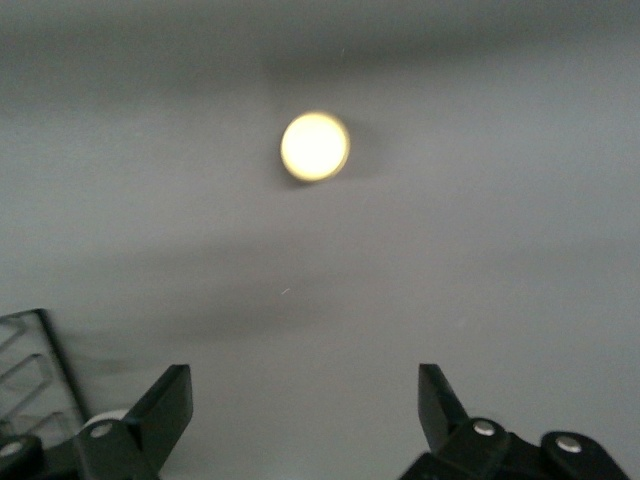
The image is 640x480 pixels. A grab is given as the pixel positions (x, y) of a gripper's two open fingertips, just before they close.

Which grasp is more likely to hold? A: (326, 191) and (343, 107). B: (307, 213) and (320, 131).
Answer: A

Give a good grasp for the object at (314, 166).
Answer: [[294, 109], [333, 183]]

